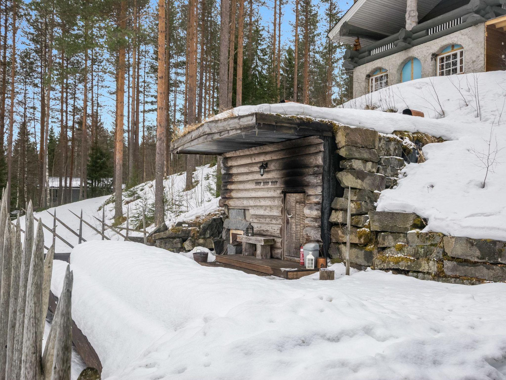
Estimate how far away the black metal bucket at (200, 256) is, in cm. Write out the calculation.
Opposite edges: (192, 254), (208, 254)
Physical size ≈ 36.2 cm
Size in pixels = 208 - 192 = 16 px
Focal length ≈ 380 px
Depth = focal length · physical size / size in pixels = 380 · 36.2 / 16 = 859.8 cm
